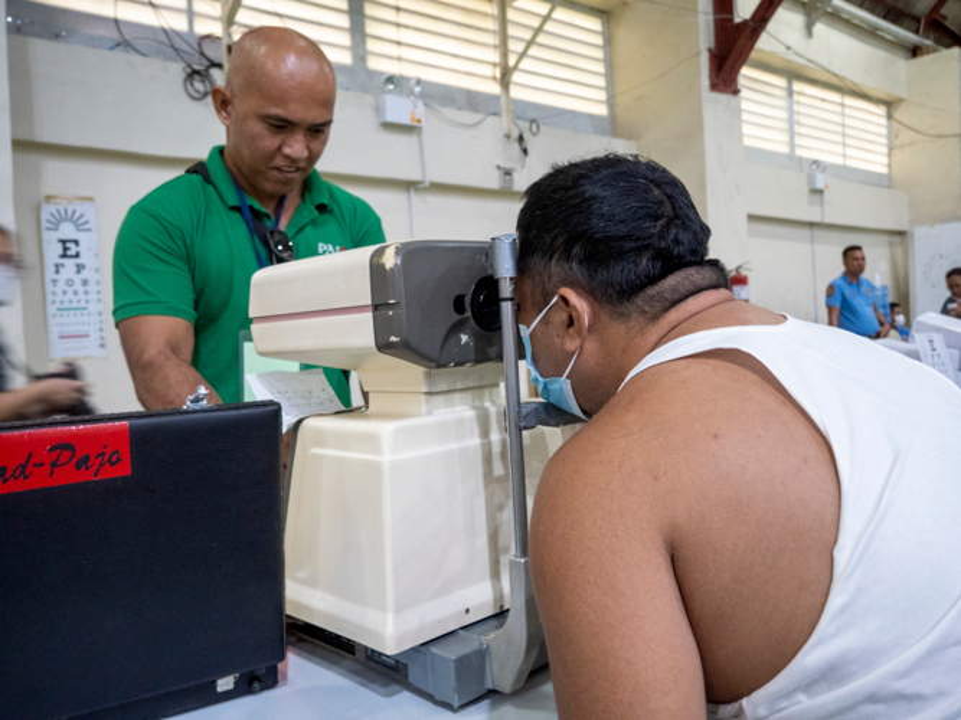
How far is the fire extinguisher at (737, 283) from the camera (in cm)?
496.5
